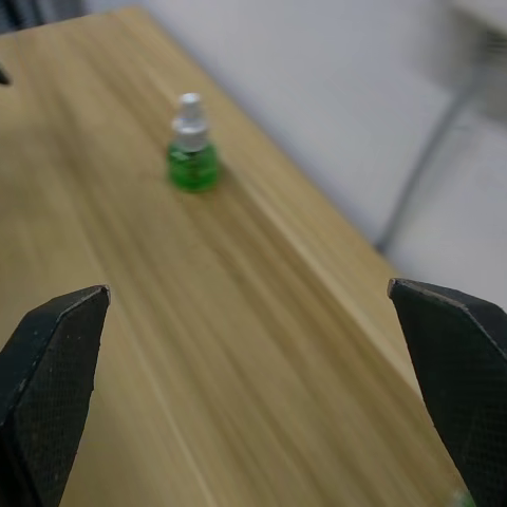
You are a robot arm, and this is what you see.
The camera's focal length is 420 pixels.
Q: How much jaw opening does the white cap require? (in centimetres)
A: 2.6 cm.
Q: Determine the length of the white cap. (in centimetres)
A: 4.4 cm.
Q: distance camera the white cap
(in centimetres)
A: 31.7 cm.
